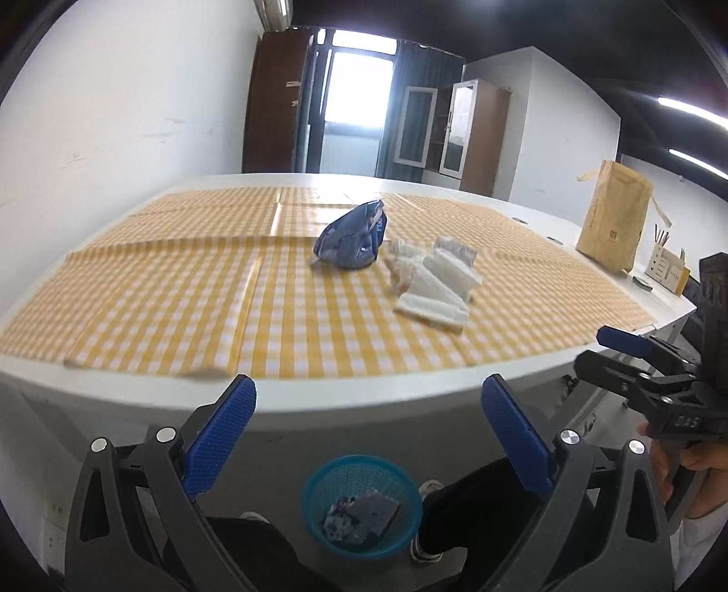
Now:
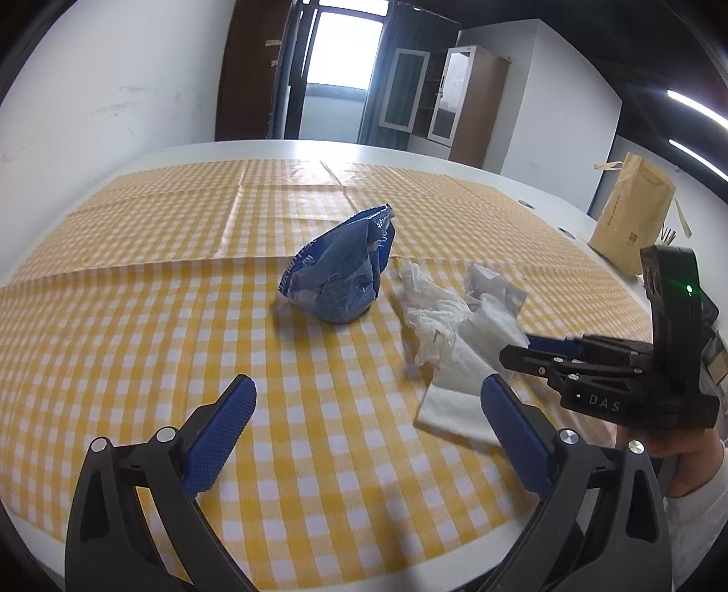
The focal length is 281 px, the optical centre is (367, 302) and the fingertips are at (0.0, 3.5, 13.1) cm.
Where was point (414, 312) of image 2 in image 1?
[397, 260]
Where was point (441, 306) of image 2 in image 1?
[414, 256]
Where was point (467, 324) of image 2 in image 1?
[428, 260]
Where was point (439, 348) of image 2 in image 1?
[410, 272]
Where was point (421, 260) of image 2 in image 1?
[409, 243]
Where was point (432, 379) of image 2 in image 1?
[406, 290]
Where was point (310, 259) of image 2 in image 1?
[332, 230]
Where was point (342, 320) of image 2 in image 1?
[352, 266]
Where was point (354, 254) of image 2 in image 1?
[358, 223]
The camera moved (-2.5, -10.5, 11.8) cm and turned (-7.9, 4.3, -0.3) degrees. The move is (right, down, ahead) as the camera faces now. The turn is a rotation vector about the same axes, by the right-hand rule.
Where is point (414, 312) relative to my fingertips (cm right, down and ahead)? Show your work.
In image 1: (397, 260)
Lens distortion: small
With the camera's turn undone = (397, 260) rotated by (7.9, -4.3, 0.3) degrees = (377, 220)
Parallax in y = 220 - 312 = -92 px
Pixels from centre = 220 - 302 = -82 px
Depth = (focal length × move down - pixels from centre × move ahead) / parallax = (281 × (-10.5) - (-82) × 11.8) / (-92) = (-2950.5 - (-967.6)) / (-92) = -1982.9 / (-92) = 21.6 cm
Right of the camera = (x - centre x) × depth / focal length = (414 - 367) × 21.6 / 281 = 3.6 cm
Down from the camera = (y - centre y) × depth / focal length = (312 - 302) × 21.6 / 281 = 0.8 cm
Offset = (right, down, depth) - fingertips = (3.6, 0.8, 21.6) - (0.0, 3.5, 13.1) = (3.6, -2.7, 8.5) cm
Between the fingers? no
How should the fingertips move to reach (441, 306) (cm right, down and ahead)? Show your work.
In image 1: (414, 256)
Lens distortion: small
With the camera's turn undone = (414, 256) rotated by (7.9, -4.3, 0.3) degrees = (394, 216)
Parallax in y = 216 - 306 = -90 px
Pixels from centre = 216 - 302 = -86 px
Depth = (focal length × move down - pixels from centre × move ahead) / parallax = (281 × (-10.5) - (-86) × 11.8) / (-90) = (-2950.5 - (-1014.8)) / (-90) = -1935.7 / (-90) = 21.5 cm
Right of the camera = (x - centre x) × depth / focal length = (441 - 367) × 21.5 / 281 = 5.7 cm
Down from the camera = (y - centre y) × depth / focal length = (306 - 302) × 21.5 / 281 = 0.3 cm
Offset = (right, down, depth) - fingertips = (5.7, 0.3, 21.5) - (0.0, 3.5, 13.1) = (5.7, -3.2, 8.4) cm
Between the fingers? no
